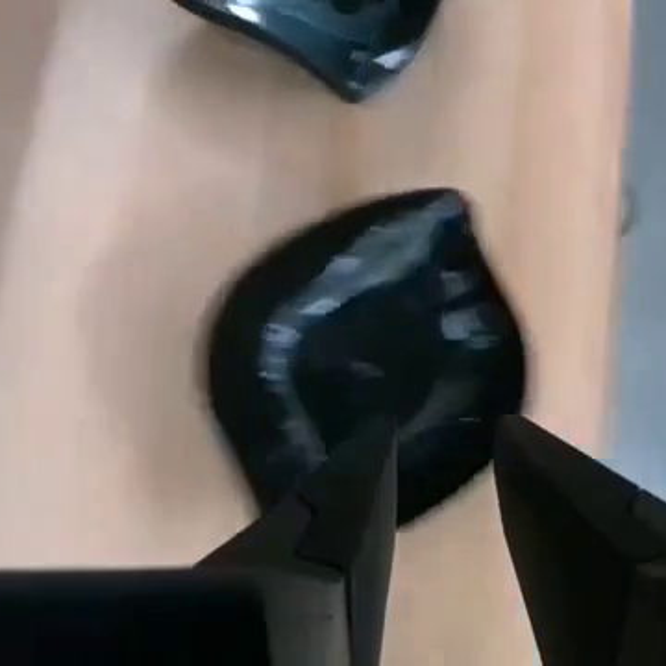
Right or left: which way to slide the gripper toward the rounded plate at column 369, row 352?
left
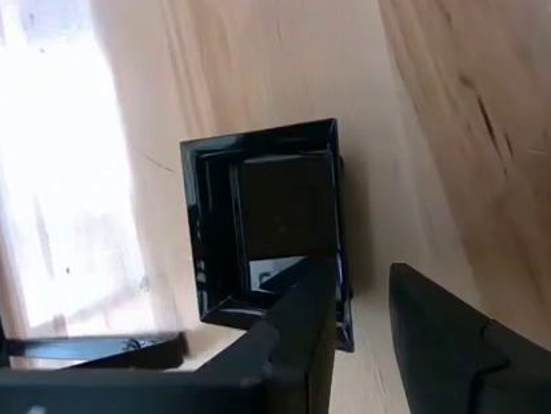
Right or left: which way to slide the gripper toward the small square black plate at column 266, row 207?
left
